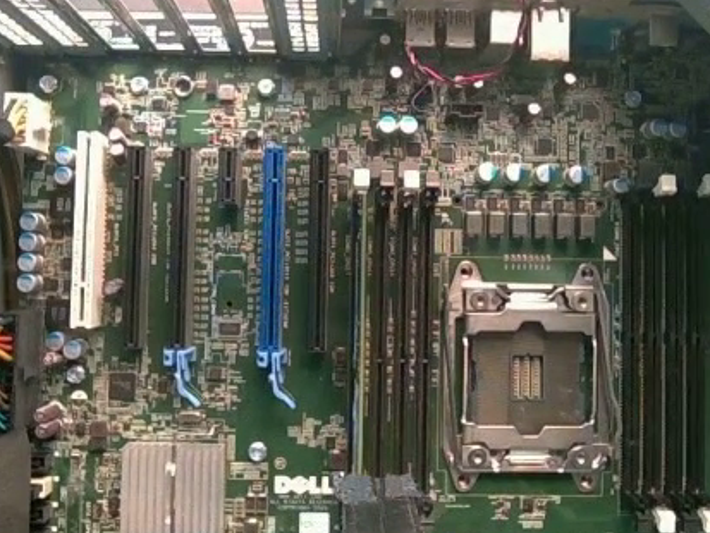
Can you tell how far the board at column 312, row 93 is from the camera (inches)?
12.2 in.

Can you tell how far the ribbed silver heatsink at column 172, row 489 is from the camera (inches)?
11.8 in.

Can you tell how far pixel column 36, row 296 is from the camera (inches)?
12.0 in.

